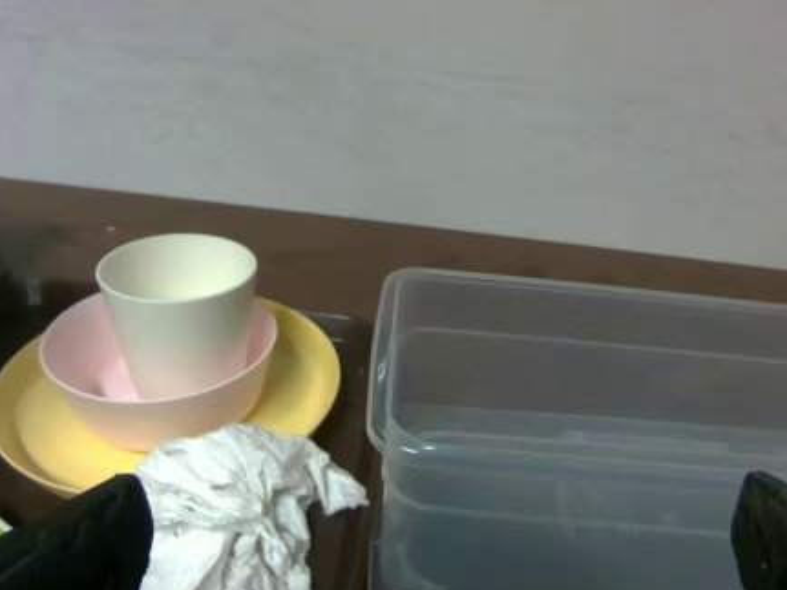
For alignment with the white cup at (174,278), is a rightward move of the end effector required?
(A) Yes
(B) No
(B)
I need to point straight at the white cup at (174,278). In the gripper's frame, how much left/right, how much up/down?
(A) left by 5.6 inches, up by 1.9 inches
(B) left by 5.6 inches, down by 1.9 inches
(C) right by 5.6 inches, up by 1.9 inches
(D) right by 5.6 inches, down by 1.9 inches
(B)
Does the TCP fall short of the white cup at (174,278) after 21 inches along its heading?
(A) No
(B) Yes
(A)
